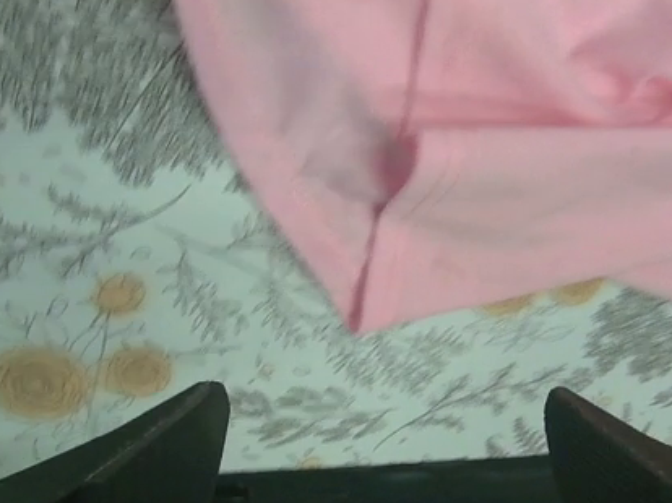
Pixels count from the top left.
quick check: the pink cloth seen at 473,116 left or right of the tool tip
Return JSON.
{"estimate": "right"}
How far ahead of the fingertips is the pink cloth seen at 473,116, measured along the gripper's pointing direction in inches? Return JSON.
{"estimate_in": 5.9}
